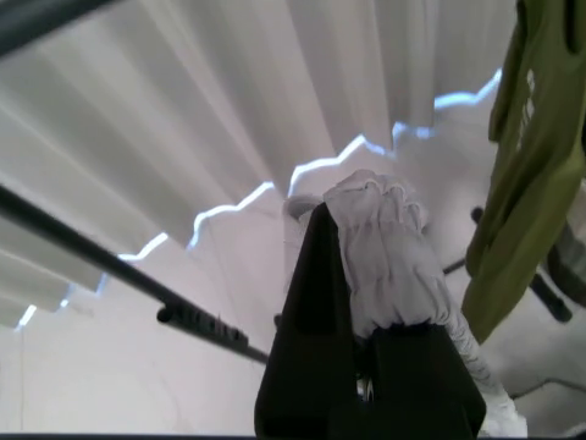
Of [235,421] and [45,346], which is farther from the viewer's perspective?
[45,346]

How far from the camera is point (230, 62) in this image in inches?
39.91

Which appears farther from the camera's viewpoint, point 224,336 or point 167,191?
point 167,191

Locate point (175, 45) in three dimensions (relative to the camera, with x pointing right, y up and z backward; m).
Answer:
(-0.273, 0.405, -0.932)

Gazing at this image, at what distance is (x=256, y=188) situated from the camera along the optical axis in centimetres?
148.3

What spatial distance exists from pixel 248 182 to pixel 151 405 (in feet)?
2.579

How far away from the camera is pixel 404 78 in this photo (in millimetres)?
1268

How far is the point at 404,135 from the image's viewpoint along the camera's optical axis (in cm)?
147.9

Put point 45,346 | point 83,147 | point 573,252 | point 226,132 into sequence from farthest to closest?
point 45,346 → point 226,132 → point 83,147 → point 573,252

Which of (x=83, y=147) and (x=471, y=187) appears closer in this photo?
(x=83, y=147)

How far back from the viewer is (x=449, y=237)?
1247 mm

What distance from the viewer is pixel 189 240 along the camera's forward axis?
4.882ft

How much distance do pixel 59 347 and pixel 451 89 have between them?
1.687 meters

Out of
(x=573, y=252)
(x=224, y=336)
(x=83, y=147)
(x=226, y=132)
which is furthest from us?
(x=226, y=132)

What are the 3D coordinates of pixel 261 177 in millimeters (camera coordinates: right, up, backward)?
(-109, 149, -1425)

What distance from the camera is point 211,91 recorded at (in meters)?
1.061

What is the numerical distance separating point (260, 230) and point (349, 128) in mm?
483

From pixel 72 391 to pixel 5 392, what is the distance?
266 millimetres

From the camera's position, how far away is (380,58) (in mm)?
1150

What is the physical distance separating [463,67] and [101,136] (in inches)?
45.89

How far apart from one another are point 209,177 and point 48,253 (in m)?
0.565

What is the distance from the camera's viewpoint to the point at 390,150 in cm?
146.3

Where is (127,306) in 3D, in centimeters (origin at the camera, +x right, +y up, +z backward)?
(-58.7, -30.7, -143.4)
